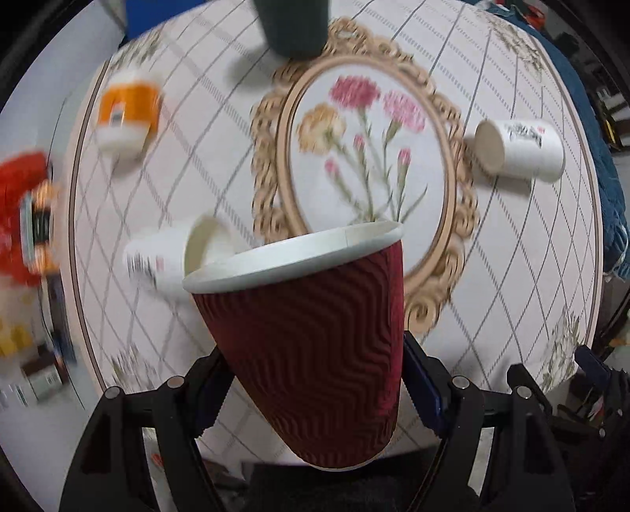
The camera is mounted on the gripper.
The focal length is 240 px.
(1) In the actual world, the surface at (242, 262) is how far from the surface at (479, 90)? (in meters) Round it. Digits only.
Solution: 0.33
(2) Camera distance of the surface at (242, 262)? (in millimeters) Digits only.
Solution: 138
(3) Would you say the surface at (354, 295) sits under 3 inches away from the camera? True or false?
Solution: True.
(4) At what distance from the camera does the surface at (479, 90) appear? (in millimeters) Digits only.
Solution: 184
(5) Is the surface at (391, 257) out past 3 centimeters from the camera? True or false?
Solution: True.
